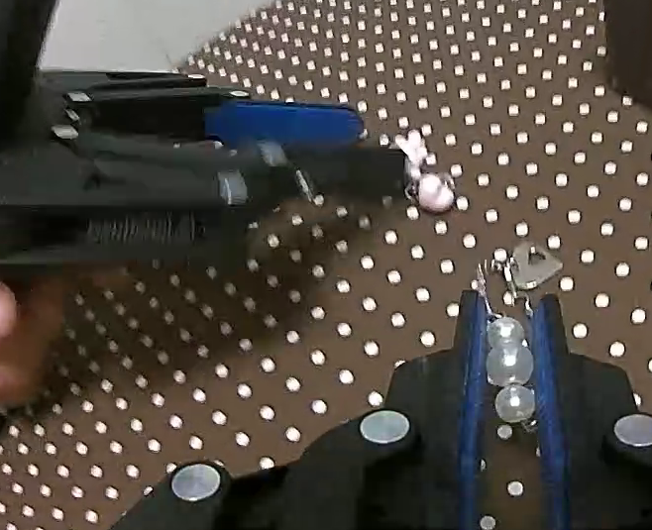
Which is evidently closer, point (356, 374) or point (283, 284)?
point (356, 374)

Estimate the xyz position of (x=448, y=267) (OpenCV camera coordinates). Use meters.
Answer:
(0.038, 0.001, 0.189)

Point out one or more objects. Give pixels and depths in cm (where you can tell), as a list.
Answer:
- pearl strand [512,370]
- silver heart charm [532,265]: 17.5 cm

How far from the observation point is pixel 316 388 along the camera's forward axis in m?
0.180

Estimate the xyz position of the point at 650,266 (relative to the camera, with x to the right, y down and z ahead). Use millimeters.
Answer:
(93, 3, 160)

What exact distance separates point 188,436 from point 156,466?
15mm

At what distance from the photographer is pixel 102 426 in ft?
0.664

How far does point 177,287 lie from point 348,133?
3.38 inches

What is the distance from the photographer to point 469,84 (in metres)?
0.233

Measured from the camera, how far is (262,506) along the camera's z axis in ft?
0.241

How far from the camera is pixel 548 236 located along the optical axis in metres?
0.179

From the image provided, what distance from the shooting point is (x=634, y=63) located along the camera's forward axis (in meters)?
0.183

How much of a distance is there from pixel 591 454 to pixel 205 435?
0.136 m

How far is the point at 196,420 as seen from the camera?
18.8 cm

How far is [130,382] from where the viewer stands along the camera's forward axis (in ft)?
0.680

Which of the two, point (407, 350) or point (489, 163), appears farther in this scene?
point (489, 163)

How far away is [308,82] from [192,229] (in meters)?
0.158

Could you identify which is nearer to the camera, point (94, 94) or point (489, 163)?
point (94, 94)
